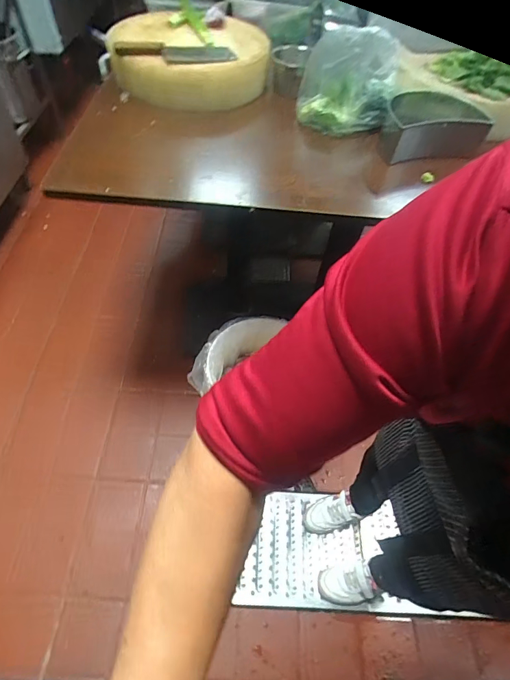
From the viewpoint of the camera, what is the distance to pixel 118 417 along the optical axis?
4.098 feet

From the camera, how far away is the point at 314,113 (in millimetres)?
943

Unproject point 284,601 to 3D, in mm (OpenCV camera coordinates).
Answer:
(74, 663, 1002)

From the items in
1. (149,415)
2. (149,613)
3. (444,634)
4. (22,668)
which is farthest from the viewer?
(149,415)

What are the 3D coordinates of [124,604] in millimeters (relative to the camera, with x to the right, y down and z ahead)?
(-318, 643, 962)

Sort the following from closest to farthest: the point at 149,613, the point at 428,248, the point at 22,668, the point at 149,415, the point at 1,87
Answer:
the point at 428,248 → the point at 149,613 → the point at 22,668 → the point at 149,415 → the point at 1,87

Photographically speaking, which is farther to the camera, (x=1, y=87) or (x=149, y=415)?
(x=1, y=87)

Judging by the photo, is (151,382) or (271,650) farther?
(151,382)

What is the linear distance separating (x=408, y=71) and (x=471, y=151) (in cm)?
24.9

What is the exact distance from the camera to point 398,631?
976mm

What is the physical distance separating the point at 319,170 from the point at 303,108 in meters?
0.146

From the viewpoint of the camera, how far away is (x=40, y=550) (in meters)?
1.039

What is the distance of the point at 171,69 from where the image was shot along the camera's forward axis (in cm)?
94.4

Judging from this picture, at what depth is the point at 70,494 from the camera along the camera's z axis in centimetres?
112.4

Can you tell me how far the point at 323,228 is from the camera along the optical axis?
161.6 cm

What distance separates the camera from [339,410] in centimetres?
23.2

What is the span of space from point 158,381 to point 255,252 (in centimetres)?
69.0

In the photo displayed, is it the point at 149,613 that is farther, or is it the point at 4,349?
the point at 4,349

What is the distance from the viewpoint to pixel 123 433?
123.0cm

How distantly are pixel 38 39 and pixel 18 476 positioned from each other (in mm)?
2215

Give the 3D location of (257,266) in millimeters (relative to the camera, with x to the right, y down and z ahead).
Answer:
(11, -320, 1735)

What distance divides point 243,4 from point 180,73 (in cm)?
82.8

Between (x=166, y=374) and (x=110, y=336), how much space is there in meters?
0.314
